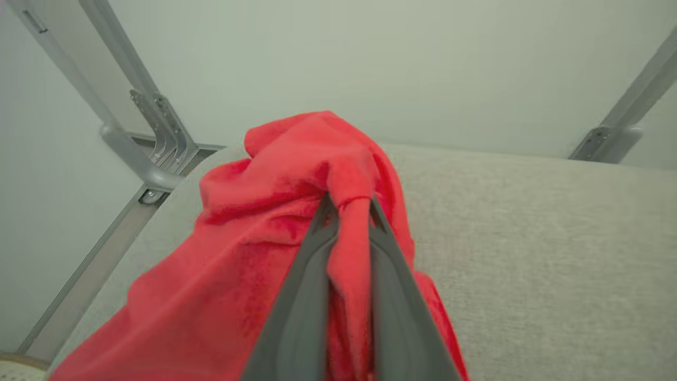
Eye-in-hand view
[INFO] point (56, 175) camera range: 43.2cm
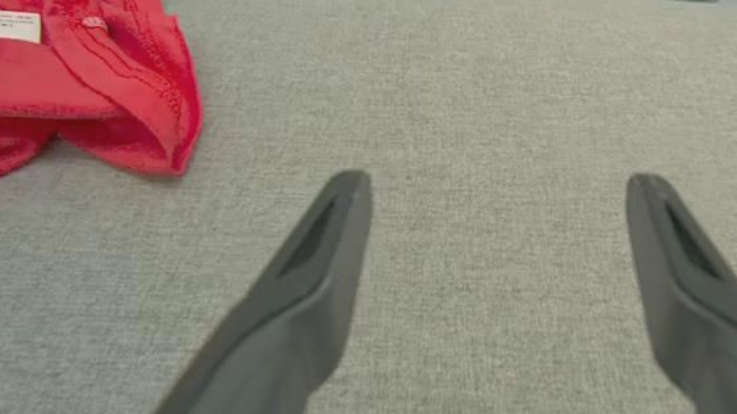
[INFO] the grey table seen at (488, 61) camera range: 30.7cm
